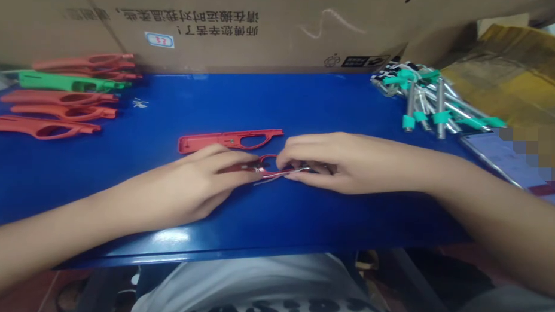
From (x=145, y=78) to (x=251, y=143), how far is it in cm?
28.8

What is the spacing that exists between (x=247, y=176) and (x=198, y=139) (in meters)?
0.117

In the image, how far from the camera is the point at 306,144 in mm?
200

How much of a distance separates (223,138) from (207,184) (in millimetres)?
125

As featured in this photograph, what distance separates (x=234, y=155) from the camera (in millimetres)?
199

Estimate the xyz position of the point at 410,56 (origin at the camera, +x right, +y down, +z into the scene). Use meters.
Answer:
(0.263, -0.266, 0.405)

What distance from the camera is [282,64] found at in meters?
0.359

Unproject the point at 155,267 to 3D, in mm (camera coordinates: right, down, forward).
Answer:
(-230, 274, 360)

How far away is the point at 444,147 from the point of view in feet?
1.125

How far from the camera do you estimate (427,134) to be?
34.5 cm

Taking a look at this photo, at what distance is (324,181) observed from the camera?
209 millimetres

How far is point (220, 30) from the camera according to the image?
270mm

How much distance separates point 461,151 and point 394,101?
5.90 inches

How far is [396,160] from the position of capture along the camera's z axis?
0.596 feet

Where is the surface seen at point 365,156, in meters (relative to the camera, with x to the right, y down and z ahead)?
(0.074, 0.000, 0.181)

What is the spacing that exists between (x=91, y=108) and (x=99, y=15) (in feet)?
0.592

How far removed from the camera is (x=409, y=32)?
0.352 metres
